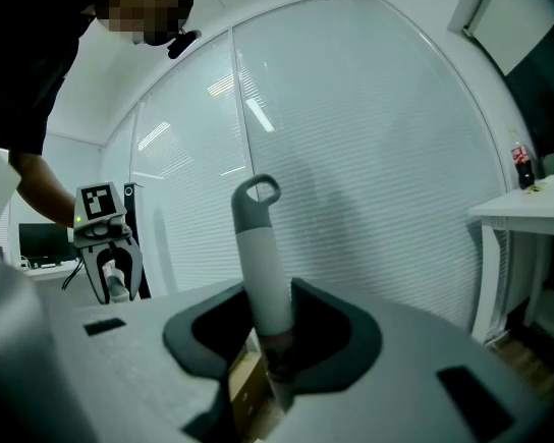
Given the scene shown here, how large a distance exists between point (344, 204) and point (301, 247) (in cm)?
23.1

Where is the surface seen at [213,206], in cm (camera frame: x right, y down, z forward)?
(-30.7, -7.0, 71.1)

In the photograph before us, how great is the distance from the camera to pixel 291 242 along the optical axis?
23.76 inches

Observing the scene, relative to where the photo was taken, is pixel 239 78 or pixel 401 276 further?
pixel 239 78

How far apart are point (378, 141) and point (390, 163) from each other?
0.097 metres

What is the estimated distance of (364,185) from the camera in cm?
50.2

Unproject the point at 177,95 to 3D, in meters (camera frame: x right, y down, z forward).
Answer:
(-0.724, -0.883, 0.781)

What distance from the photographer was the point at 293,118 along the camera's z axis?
56.2 cm

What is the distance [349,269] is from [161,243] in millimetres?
1077

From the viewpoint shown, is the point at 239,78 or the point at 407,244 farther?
the point at 239,78

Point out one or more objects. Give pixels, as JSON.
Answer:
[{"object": "broom", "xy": [260, 271]}]

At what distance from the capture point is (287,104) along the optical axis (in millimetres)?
564

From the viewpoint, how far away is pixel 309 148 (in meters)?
0.554

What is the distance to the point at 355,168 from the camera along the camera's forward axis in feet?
1.656

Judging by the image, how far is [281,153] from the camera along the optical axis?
590mm

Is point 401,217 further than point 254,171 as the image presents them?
No

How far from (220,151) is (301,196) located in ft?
1.495

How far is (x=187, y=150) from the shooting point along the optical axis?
75.1 centimetres
